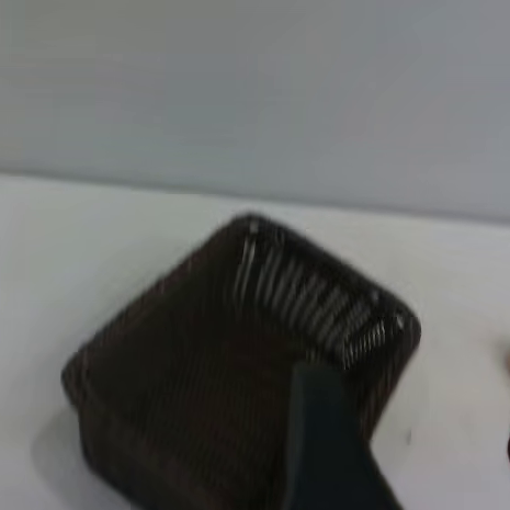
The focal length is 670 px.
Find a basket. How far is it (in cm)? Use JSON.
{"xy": [177, 367], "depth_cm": 59.8}
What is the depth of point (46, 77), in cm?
69.3
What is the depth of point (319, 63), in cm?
70.9
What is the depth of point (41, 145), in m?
0.757
